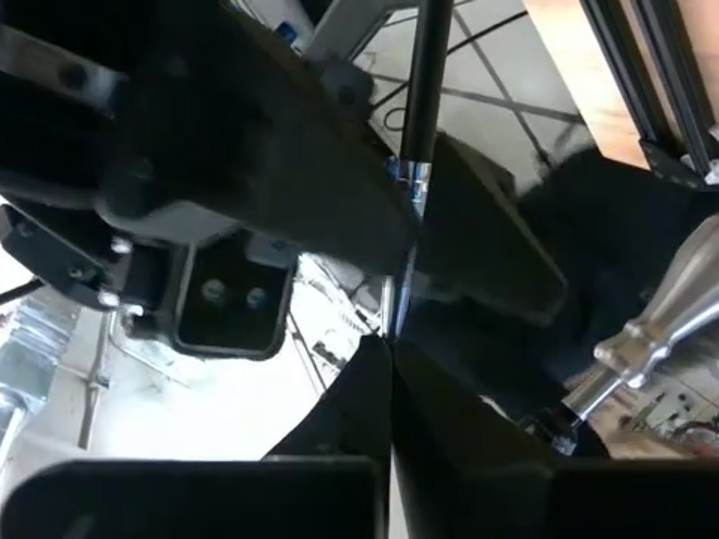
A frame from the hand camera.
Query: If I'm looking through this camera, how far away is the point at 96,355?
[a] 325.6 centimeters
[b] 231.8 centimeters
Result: a
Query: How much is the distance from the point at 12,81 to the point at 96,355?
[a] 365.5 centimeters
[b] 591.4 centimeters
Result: a
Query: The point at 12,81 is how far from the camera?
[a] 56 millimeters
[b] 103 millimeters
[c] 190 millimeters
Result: b
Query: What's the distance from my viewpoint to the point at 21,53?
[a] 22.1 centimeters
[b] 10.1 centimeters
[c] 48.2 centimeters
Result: b
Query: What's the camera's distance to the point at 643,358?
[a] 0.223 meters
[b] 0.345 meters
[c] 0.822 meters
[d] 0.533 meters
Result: b
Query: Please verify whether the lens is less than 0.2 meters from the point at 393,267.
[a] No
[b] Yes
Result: b
